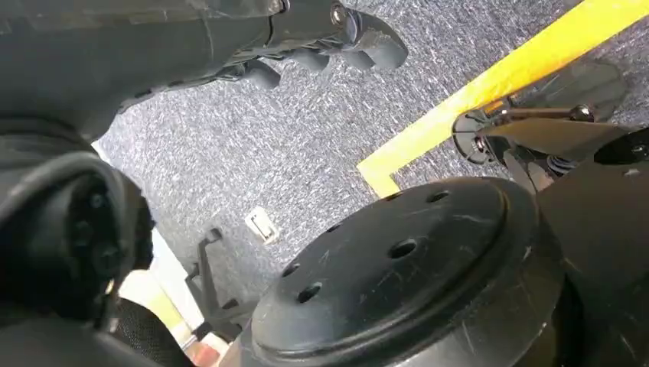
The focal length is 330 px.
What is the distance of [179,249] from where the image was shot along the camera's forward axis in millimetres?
751

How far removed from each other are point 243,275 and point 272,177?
24.7cm

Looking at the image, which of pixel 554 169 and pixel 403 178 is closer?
pixel 554 169

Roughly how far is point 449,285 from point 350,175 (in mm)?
474

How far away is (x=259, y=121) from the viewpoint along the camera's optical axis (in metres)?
0.58

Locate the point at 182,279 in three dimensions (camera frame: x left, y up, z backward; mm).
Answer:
(344, -220, -758)

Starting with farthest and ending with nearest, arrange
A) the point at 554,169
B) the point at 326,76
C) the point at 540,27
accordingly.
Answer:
the point at 326,76
the point at 540,27
the point at 554,169

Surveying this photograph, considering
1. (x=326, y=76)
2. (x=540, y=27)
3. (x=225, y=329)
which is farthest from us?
(x=225, y=329)

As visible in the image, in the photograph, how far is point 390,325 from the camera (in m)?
0.07

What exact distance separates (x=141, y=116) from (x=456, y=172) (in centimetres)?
62.1

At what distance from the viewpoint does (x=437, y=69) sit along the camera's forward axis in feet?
1.43

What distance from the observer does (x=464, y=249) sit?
2.87 inches

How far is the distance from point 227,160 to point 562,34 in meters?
0.54

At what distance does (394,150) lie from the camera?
1.629 feet

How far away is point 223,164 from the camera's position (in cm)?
63.3

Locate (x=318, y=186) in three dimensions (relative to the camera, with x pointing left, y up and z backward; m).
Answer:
(0.020, -0.002, -0.571)

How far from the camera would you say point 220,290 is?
747mm

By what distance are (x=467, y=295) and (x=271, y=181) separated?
21.95 inches

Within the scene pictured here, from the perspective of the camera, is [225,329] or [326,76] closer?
[326,76]

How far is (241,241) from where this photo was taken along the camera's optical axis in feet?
2.22

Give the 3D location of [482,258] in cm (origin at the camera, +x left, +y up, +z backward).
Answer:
(-3.3, -1.6, -7.0)

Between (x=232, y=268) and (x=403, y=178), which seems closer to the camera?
(x=403, y=178)

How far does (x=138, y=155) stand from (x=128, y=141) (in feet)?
0.12
